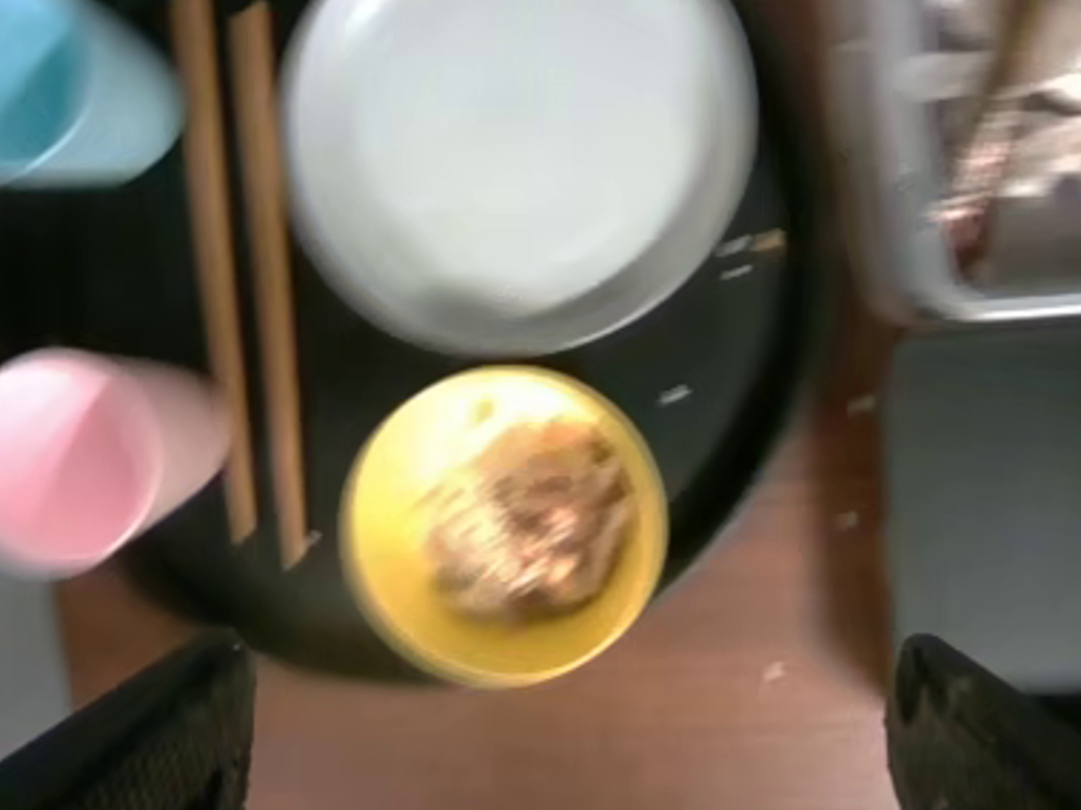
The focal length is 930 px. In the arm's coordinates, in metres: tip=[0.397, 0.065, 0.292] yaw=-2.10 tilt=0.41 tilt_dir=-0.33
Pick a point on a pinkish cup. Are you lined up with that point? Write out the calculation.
Pinkish cup: at (89, 443)
Spot straight below the gripper: (629, 406)
Error right in the image ≈ -0.208 m
Error up in the image ≈ -0.011 m
Image right, in the arm's axes = (cos(yaw), sin(yaw)) = (cos(-2.10), sin(-2.10)) = (-0.505, -0.863)
Image up, in the arm's axes = (-sin(yaw), cos(yaw)) = (0.863, -0.505)
Move = error right * image right + error up * image up = -0.208 * (-0.505, -0.863) + (-0.011) * (0.863, -0.505) = (0.096, 0.185) m
Target = tip + move = (0.397, 0.065) + (0.096, 0.185) = (0.493, 0.250) m
Length of the move = sqrt(0.096^2 + 0.185^2) = 0.208 m
Lined up (within 0.02 m)? 0.208 >= 0.02, so no
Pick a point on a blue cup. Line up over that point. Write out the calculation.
Blue cup: at (32, 86)
Spot straight below the gripper: (629, 406)
Error right in the image ≈ -0.235 m
Error up in the image ≈ 0.128 m
Image right, in the arm's axes = (cos(yaw), sin(yaw)) = (cos(-2.10), sin(-2.10)) = (-0.505, -0.863)
Image up, in the arm's axes = (-sin(yaw), cos(yaw)) = (0.863, -0.505)
Move = error right * image right + error up * image up = -0.235 * (-0.505, -0.863) + 0.128 * (0.863, -0.505) = (0.229, 0.138) m
Target = tip + move = (0.397, 0.065) + (0.229, 0.138) = (0.626, 0.203) m
Length of the move = sqrt(0.229^2 + 0.138^2) = 0.267 m
Lined up to begin with (within 0.02 m)? 0.267 >= 0.02, so no
